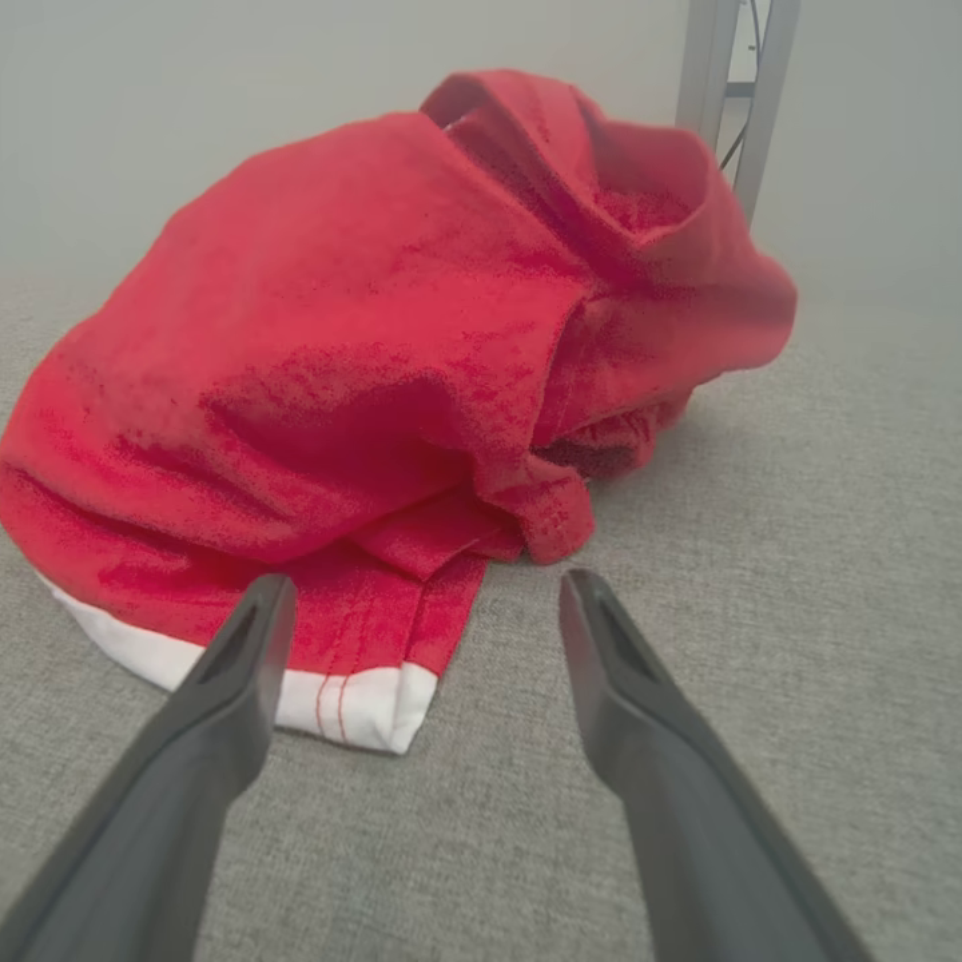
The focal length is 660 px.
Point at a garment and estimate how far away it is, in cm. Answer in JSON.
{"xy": [364, 349], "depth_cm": 11.8}
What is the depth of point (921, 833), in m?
0.111
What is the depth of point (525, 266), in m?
0.120
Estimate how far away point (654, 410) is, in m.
0.167
